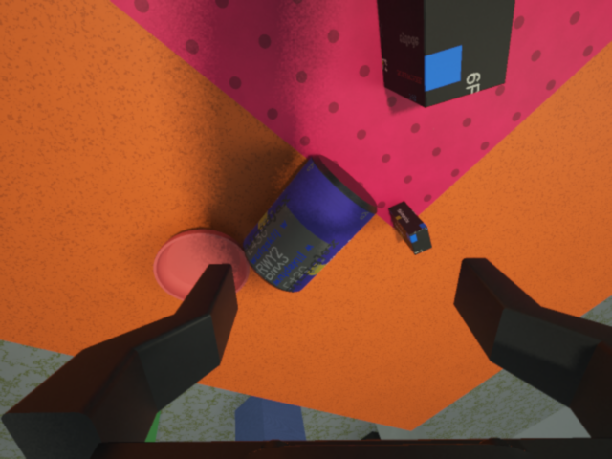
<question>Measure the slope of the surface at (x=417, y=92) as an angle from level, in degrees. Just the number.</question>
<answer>90</answer>
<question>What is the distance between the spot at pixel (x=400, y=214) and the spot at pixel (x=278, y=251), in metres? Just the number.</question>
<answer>0.140</answer>
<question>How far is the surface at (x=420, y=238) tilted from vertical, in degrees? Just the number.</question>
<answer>90</answer>
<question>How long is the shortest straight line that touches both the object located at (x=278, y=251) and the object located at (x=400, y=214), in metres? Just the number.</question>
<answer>0.045</answer>
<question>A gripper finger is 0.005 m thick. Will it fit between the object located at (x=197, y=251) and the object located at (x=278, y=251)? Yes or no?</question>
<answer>Yes.</answer>
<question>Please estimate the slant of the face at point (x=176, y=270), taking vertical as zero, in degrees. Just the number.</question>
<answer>88</answer>
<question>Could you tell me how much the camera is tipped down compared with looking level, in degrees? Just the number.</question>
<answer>54</answer>
